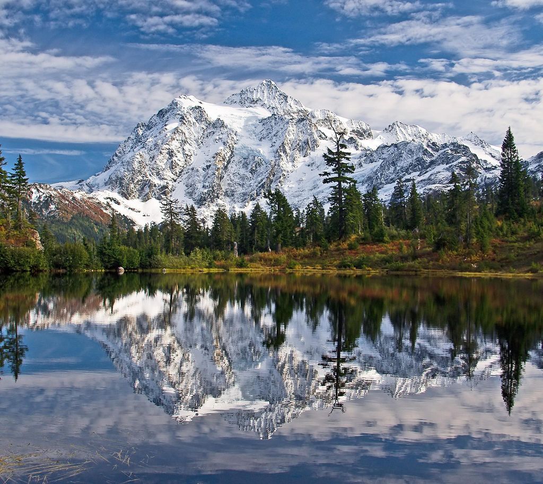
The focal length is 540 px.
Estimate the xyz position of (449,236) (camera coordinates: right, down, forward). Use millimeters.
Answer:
(23372, -695, 71000)

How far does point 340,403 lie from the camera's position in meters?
12.9

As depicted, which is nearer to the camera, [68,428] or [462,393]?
[68,428]

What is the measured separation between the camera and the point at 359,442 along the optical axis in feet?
34.3

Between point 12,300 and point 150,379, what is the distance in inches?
966

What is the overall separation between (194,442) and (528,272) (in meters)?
60.5

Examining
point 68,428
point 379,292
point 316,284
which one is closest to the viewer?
point 68,428

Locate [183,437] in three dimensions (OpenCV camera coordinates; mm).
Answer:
(-1737, 3849, 10664)

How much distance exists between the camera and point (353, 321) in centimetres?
2564

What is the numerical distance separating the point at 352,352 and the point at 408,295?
20.7 meters

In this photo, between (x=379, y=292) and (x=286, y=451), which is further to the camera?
(x=379, y=292)

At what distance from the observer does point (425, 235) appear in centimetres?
7956

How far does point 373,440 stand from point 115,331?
15582mm

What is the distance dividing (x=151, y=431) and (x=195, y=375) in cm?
452

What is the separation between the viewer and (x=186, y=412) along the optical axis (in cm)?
1222

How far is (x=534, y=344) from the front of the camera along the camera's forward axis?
64.8 feet

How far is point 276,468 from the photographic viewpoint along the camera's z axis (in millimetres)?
9250

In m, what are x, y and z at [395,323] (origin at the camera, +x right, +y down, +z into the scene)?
(5.77, 3.76, 25.14)

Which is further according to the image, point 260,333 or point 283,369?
point 260,333

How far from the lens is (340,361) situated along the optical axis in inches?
685

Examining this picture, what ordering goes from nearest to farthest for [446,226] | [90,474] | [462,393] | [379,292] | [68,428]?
1. [90,474]
2. [68,428]
3. [462,393]
4. [379,292]
5. [446,226]

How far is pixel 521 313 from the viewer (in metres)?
28.1

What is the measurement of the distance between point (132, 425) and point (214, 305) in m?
23.0
